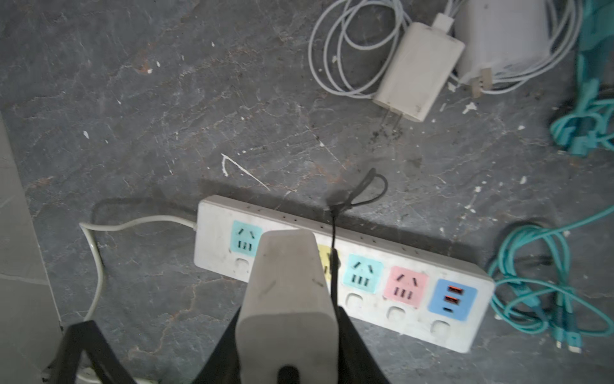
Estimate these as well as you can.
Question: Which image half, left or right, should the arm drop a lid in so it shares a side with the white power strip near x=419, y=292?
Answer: right

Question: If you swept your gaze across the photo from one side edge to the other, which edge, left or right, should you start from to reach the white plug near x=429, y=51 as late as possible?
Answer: left

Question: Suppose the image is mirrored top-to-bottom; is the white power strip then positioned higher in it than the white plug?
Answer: yes

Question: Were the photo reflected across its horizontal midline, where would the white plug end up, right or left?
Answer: right

